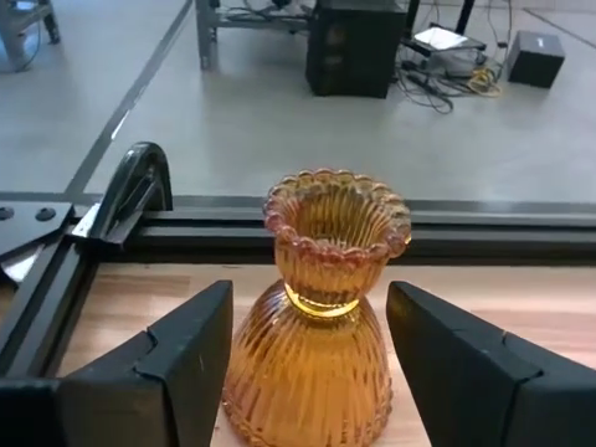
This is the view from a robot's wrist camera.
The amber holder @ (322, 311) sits 0.6 centimetres from the gripper's fingertips.
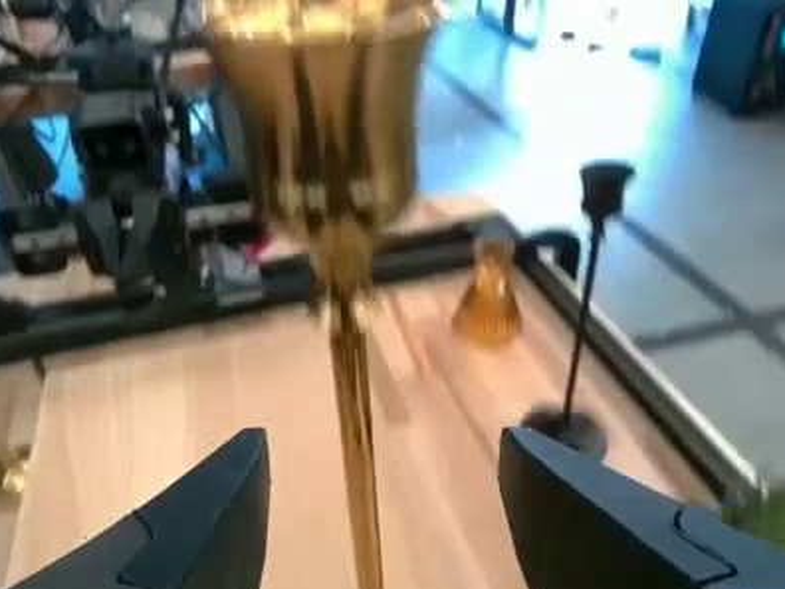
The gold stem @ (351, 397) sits 1.6 centimetres from the gripper's fingertips.
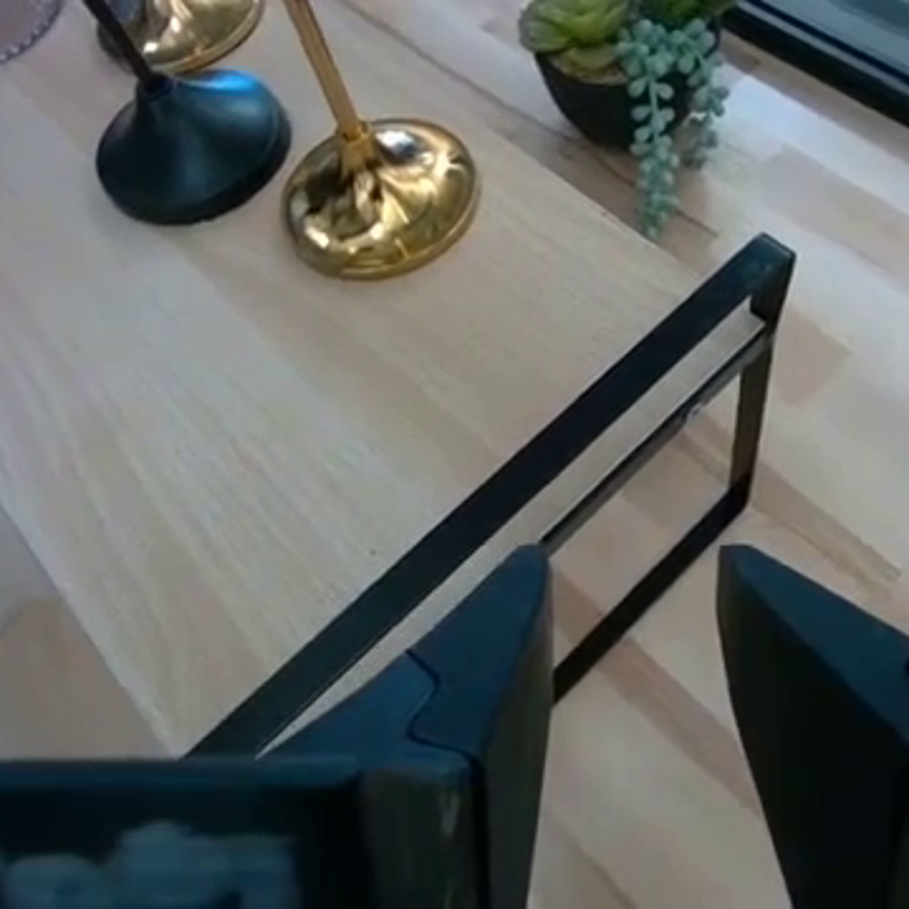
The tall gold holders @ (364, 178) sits 19.8 centimetres from the gripper's fingertips.
